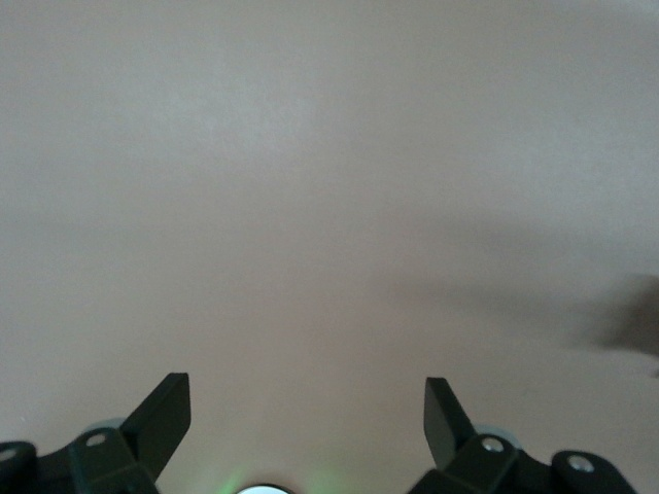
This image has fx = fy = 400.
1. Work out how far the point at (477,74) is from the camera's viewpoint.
Roughly 524 millimeters.
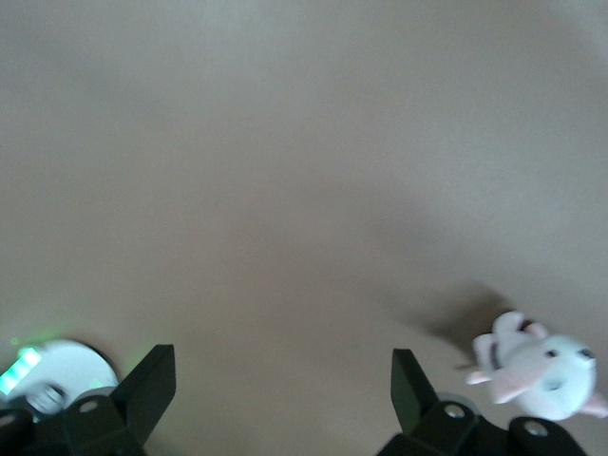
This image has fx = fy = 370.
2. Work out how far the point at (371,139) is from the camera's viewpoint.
Roughly 508 millimeters.
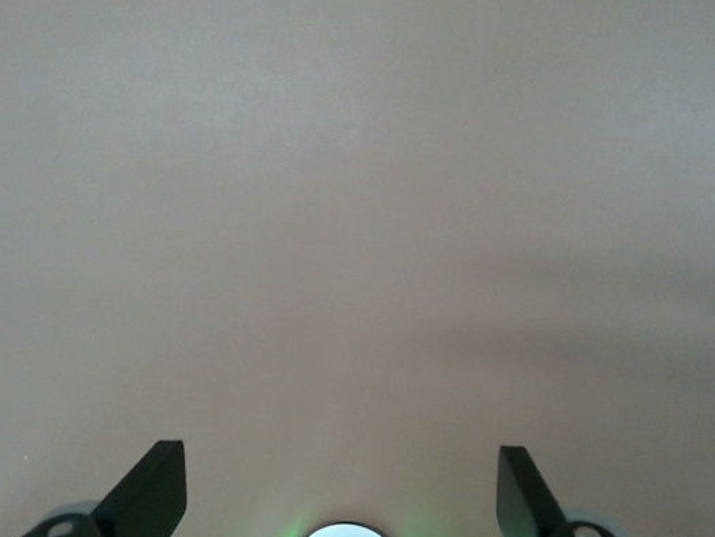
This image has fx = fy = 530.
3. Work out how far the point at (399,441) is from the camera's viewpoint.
Roughly 670 millimeters.
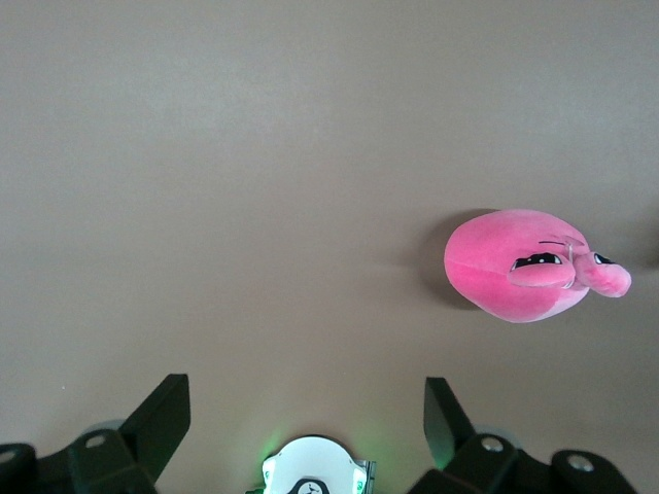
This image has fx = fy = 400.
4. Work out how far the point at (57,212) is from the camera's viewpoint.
Roughly 620 millimeters.
